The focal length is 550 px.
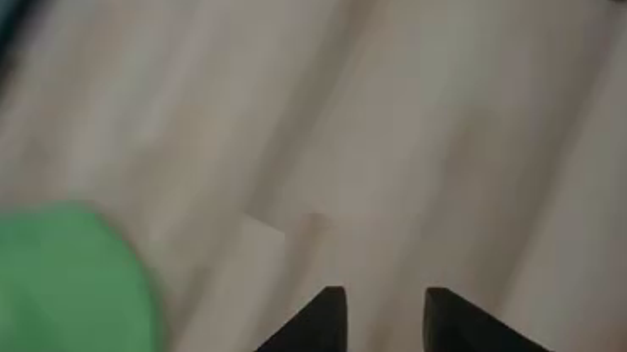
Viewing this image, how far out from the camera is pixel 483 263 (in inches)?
16.59

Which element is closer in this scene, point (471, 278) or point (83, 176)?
point (471, 278)

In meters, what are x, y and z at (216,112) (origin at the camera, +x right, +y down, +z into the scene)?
(-0.080, -0.052, 0.469)

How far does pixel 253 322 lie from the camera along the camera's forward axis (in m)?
0.422

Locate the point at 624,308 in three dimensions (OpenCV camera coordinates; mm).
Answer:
(159, 68, 266)

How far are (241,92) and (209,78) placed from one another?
0.100 feet

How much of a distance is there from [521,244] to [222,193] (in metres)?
0.242

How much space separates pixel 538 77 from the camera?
45.7 centimetres

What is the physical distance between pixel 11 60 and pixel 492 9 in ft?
1.366

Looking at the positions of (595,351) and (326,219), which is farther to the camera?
(326,219)

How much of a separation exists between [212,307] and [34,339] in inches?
5.17

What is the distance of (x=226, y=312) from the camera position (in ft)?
1.397

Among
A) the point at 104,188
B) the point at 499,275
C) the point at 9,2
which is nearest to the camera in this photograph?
the point at 499,275

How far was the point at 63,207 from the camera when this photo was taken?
44.6 cm

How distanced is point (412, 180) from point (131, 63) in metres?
0.258

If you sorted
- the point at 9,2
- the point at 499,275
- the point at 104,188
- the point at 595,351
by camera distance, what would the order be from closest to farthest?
the point at 595,351, the point at 499,275, the point at 104,188, the point at 9,2

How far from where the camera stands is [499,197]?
434mm

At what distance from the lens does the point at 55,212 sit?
1.447 ft

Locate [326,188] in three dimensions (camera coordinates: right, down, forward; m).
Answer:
(0.011, 0.011, 0.445)

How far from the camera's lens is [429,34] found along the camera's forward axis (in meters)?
0.473

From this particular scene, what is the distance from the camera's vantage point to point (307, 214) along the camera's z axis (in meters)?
0.441

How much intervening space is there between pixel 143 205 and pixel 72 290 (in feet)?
0.277

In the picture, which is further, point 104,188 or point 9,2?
point 9,2
